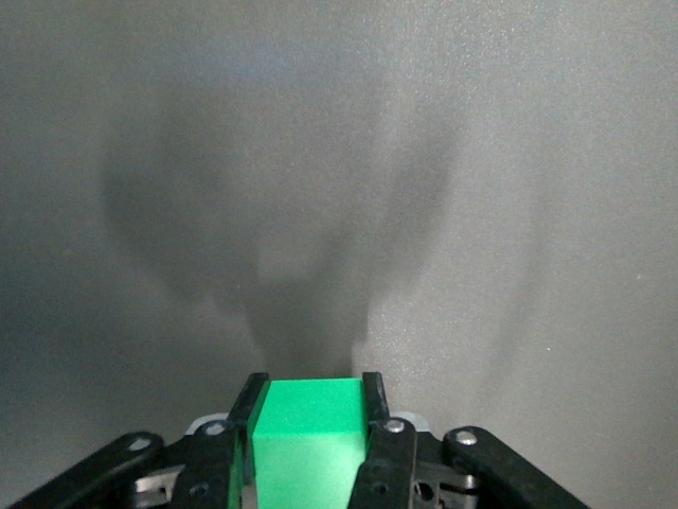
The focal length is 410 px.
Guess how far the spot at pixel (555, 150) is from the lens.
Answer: roughly 6.6 in
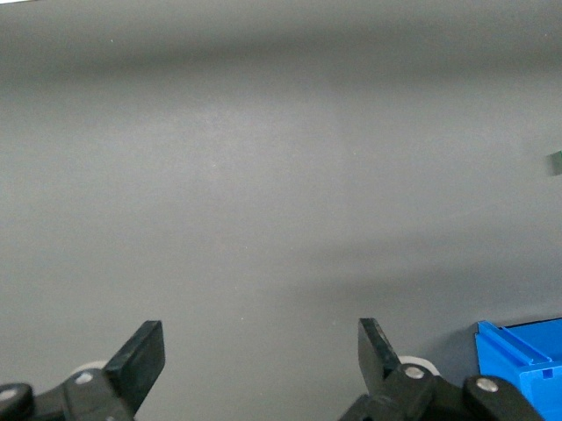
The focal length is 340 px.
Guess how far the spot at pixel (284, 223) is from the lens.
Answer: roughly 22.6 in
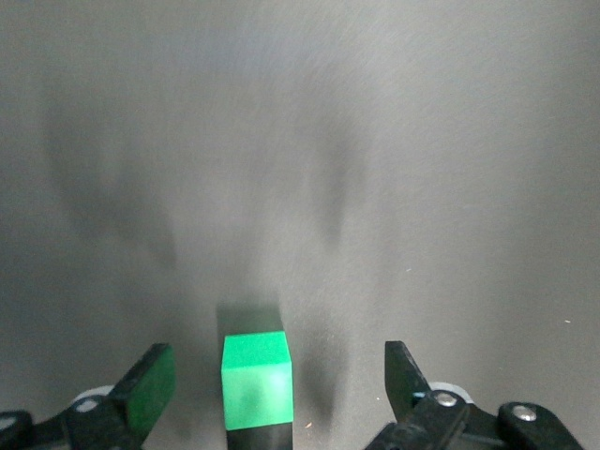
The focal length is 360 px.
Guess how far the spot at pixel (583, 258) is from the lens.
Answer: roughly 9.0 in
